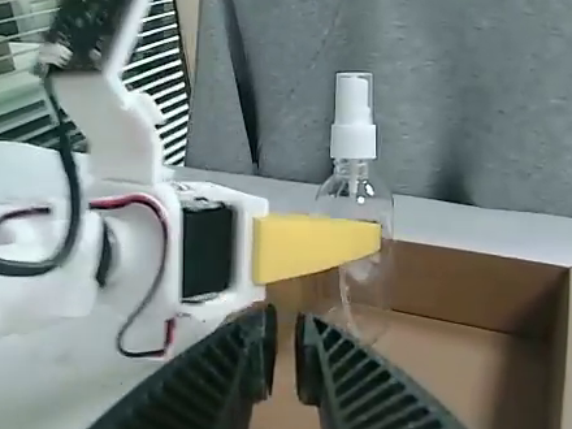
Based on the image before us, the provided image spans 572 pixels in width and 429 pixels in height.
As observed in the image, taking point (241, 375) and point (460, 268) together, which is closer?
point (241, 375)

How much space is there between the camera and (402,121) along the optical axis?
0.443 m

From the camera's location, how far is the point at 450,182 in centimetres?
45.1

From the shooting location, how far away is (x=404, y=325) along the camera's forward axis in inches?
12.90

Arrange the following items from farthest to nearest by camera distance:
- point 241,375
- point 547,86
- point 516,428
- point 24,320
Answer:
1. point 547,86
2. point 516,428
3. point 24,320
4. point 241,375

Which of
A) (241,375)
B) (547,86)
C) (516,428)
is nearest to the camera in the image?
(241,375)

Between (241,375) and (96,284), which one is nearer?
(241,375)

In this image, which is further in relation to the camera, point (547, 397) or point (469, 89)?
point (469, 89)

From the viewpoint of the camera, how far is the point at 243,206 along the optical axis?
0.688 ft

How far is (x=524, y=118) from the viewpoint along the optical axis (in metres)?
0.406

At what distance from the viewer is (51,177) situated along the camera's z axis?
55.3 centimetres

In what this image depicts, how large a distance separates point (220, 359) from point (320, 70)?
0.377 metres

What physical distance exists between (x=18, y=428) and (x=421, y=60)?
0.337 meters

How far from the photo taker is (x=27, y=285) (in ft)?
0.545

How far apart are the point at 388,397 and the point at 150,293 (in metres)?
0.115

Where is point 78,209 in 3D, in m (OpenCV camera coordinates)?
(-0.060, -0.001, 0.175)

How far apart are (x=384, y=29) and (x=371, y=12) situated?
0.048 ft

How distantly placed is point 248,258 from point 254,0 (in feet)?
1.029

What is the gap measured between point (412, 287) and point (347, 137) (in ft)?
0.318

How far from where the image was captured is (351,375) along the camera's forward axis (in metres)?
0.108

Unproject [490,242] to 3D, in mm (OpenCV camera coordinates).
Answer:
(152, 21, 427)

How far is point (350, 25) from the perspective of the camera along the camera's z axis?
430mm

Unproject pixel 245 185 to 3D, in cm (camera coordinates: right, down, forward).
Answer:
(-3.7, -2.6, 52.9)
